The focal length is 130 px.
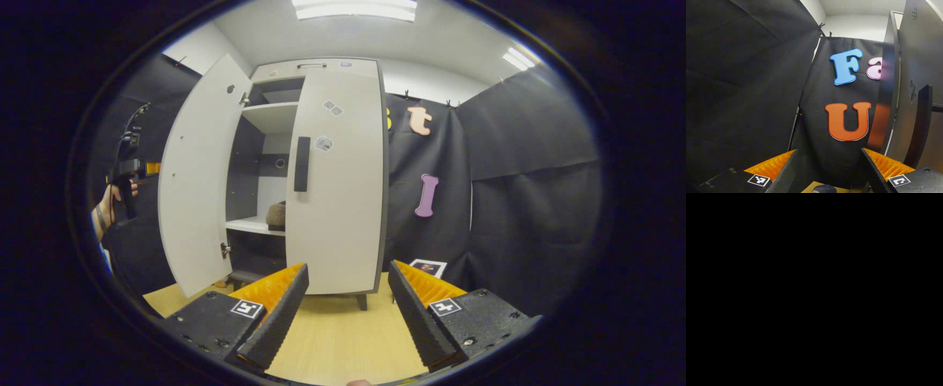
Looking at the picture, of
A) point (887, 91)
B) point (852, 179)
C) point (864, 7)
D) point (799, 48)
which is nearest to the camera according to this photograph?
point (887, 91)

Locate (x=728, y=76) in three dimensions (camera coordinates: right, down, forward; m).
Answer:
(-0.382, -0.095, 0.448)

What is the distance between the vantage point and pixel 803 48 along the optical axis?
874 millimetres

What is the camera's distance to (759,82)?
23.50 inches

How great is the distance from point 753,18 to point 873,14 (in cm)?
221.6

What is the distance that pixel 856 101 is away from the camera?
32.68 inches

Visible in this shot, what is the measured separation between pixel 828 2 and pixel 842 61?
1.706 metres

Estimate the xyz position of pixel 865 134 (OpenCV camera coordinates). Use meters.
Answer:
(0.329, 0.282, 0.728)

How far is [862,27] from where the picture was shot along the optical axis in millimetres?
1660

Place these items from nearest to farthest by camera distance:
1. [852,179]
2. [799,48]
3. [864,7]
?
[852,179], [799,48], [864,7]

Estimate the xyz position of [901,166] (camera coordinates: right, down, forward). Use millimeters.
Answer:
(78, 76, 77)

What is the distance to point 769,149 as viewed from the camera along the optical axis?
2.255 feet

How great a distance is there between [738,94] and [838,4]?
2278mm

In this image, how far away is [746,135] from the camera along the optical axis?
550 millimetres

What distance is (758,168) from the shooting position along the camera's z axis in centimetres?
9.2

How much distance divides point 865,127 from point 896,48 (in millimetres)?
602

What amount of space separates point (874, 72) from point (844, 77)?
236 mm

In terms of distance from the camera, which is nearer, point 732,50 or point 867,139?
point 732,50

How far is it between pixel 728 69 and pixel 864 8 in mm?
2331

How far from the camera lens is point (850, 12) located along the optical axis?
69.76 inches

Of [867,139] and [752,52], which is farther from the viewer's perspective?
[867,139]

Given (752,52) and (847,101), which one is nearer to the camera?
(752,52)

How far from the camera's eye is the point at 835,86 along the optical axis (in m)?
0.905
